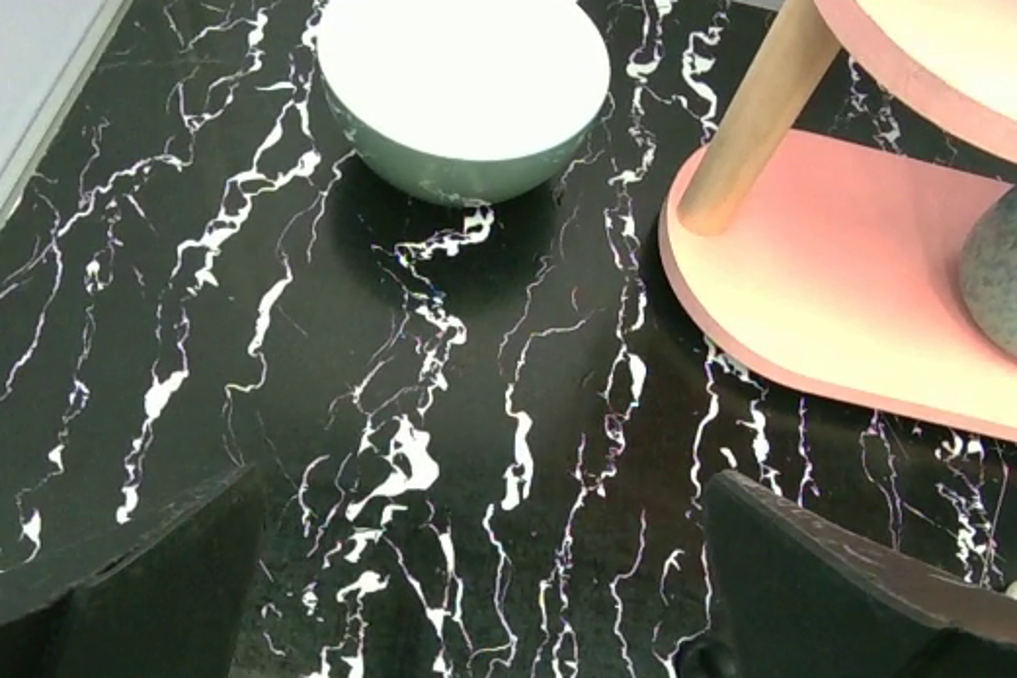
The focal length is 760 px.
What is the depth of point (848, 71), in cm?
55.2
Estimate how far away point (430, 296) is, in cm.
41.5
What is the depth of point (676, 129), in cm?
50.0
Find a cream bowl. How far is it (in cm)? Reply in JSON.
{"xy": [465, 73], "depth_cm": 45.0}
